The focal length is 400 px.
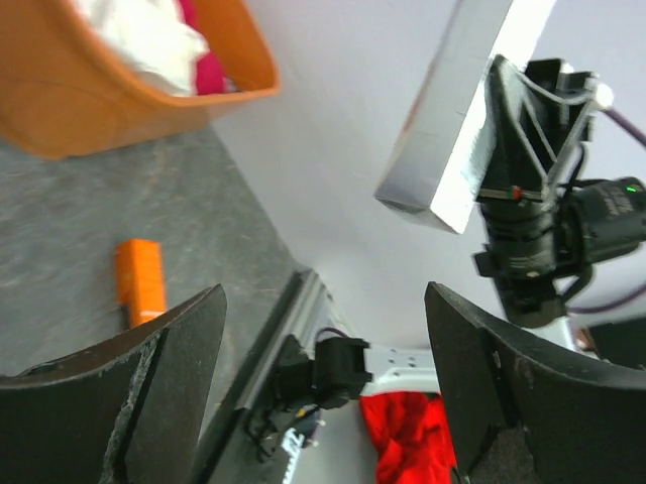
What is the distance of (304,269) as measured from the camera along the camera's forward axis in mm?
855

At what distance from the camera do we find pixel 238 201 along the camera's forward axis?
703mm

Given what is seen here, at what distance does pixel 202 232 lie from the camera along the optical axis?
58.7 cm

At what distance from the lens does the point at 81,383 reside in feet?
0.207

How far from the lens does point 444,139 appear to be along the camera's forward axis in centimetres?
20.3

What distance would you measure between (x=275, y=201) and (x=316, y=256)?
148 mm

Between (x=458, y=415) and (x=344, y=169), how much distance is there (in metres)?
0.663

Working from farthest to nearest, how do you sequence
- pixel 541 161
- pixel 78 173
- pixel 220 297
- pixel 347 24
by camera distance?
1. pixel 347 24
2. pixel 78 173
3. pixel 541 161
4. pixel 220 297

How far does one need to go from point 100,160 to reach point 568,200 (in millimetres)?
496

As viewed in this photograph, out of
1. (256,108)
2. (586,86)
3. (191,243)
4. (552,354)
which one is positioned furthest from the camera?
(256,108)

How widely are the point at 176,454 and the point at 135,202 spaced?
457mm

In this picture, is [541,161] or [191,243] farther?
[191,243]

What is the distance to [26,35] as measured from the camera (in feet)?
1.009

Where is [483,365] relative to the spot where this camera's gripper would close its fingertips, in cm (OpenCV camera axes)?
(3.8, 1.0, -5.7)

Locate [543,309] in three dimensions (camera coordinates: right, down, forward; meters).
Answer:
(0.197, 0.060, 0.360)

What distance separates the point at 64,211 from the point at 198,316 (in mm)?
375

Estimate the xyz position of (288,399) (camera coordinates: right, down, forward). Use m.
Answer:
(-0.059, 0.225, 0.568)

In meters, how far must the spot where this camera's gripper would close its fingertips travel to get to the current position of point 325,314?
0.702

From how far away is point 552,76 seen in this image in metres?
0.312

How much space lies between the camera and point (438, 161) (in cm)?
20.2

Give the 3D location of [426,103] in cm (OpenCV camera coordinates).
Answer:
(5.2, -7.5, 21.1)

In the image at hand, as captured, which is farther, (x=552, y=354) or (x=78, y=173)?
(x=78, y=173)

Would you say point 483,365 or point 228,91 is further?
point 228,91

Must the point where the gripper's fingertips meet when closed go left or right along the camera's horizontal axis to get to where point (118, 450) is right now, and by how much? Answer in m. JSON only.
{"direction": "left", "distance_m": 0.038}

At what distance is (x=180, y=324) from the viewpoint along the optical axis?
4.11 inches

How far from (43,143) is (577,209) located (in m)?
0.487

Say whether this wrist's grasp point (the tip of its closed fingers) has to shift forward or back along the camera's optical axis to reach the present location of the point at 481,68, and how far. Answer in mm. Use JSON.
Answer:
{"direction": "forward", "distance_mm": 54}
